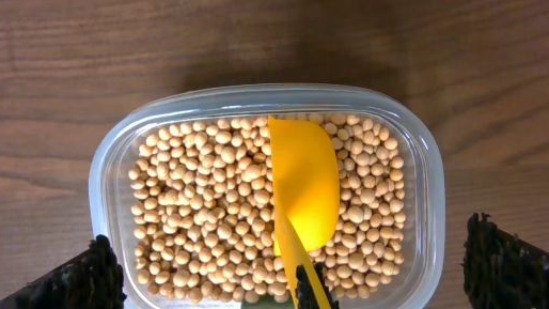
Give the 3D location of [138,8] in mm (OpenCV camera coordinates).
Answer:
(-85, -91, 213)

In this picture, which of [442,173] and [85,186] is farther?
[85,186]

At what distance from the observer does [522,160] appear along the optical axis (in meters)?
0.220

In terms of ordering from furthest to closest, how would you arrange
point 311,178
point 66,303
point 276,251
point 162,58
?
point 162,58 > point 276,251 > point 311,178 > point 66,303

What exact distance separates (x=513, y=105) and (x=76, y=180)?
28.9 centimetres

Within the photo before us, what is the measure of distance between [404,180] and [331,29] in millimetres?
103

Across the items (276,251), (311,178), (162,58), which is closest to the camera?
(311,178)

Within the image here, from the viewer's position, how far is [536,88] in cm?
21.2

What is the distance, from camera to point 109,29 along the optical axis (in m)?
0.216

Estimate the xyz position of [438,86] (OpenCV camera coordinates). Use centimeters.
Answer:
(10.3, -4.3, 21.4)

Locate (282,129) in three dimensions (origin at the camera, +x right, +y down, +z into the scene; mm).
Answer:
(4, -11, 156)

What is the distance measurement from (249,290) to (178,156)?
0.251 feet

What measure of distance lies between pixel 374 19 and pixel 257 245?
15.0cm

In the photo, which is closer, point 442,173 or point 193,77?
point 442,173

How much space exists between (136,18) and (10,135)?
0.116 meters

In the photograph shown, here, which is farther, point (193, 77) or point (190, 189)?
point (193, 77)

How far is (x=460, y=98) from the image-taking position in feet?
0.704

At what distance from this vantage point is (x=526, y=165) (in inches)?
8.68

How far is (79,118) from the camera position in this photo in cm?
22.7

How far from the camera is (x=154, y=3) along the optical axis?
21.2 cm

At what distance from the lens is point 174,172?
0.173 meters

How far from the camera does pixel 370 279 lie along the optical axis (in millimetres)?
174

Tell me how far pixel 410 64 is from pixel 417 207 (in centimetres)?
9.6
